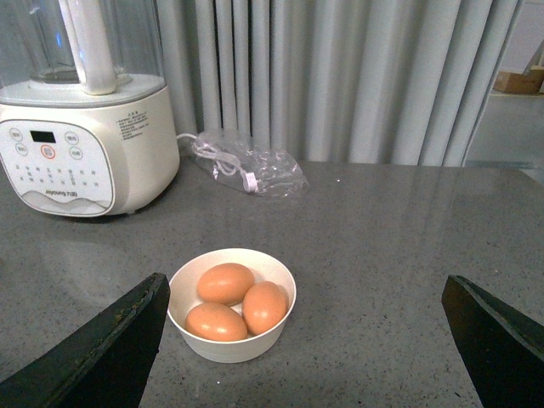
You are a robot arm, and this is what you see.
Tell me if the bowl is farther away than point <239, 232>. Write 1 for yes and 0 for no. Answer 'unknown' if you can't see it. 0
